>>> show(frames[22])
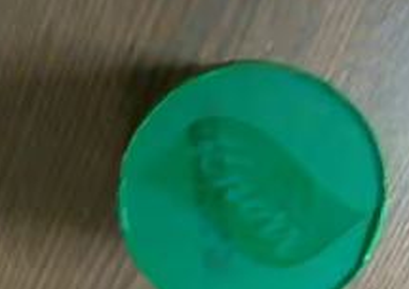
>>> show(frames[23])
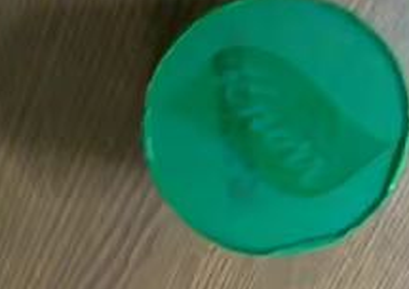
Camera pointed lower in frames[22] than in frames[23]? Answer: no
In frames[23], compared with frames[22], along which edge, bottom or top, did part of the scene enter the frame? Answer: bottom
